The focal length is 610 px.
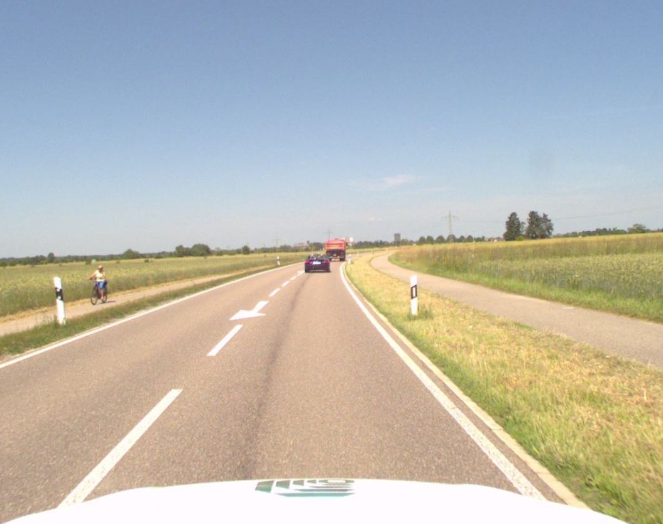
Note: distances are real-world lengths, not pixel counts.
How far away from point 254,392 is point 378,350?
303 centimetres

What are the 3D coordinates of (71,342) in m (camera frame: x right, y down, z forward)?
(-4.55, 1.37, 10.38)

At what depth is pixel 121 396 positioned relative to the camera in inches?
251

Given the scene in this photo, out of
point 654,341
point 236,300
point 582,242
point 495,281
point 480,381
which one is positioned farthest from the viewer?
point 582,242

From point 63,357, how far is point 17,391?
210cm

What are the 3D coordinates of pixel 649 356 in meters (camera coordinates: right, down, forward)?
(4.58, 1.34, 9.19)

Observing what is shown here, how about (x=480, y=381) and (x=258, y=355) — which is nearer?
(x=480, y=381)

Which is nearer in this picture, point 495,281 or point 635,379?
point 635,379

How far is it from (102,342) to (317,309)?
652 centimetres

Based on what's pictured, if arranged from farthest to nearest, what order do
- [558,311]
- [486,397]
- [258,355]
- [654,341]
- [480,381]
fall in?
[558,311], [654,341], [258,355], [480,381], [486,397]

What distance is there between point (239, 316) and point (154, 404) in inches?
318

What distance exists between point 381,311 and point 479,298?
6534 millimetres

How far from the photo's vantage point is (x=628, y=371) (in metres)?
7.60

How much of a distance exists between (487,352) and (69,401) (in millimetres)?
5346

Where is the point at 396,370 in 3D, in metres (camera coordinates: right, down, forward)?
(0.79, 1.34, 7.78)

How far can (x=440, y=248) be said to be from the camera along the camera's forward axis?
62.2 metres

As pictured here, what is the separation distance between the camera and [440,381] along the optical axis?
7.17 metres

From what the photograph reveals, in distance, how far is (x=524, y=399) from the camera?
19.5 ft

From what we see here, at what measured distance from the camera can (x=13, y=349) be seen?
9.60 meters

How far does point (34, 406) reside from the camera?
5959 mm

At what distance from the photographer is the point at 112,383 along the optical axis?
276 inches

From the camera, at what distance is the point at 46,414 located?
5687mm

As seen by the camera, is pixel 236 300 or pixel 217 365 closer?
pixel 217 365
